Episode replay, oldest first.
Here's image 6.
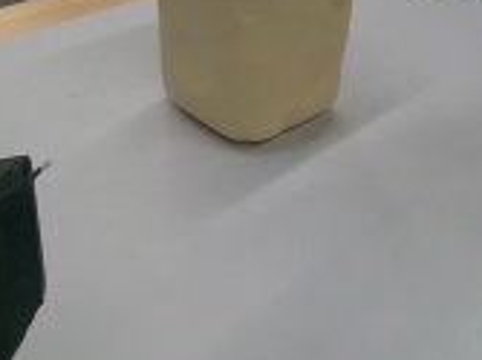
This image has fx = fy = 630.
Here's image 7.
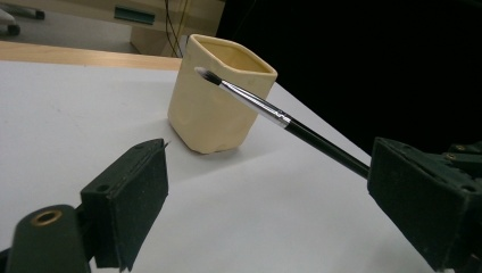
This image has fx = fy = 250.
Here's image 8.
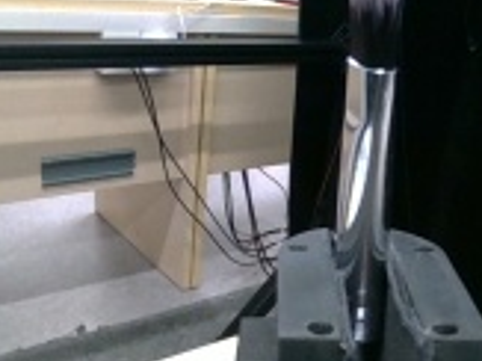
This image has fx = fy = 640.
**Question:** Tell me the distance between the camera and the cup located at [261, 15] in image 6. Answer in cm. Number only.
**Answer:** 27.8

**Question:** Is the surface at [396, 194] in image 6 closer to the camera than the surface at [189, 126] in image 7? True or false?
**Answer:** false

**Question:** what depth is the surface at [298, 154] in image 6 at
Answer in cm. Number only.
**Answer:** 32.9

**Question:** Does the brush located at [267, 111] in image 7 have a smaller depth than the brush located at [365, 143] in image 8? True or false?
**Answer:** false

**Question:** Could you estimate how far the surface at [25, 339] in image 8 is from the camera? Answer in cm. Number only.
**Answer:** 149.3

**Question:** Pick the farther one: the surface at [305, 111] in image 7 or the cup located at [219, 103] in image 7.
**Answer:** surface at [305, 111] in image 7

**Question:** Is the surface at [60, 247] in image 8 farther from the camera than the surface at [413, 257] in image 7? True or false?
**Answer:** true

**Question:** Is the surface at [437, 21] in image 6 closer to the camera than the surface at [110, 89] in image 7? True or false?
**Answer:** false

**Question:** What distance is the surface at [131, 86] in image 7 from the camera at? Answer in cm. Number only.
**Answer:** 33.6

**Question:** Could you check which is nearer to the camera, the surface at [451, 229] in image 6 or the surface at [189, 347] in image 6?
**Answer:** surface at [189, 347] in image 6

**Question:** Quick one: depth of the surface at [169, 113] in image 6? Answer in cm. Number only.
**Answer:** 35.4

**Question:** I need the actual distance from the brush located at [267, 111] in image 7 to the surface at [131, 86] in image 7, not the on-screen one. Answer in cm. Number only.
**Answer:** 27.3

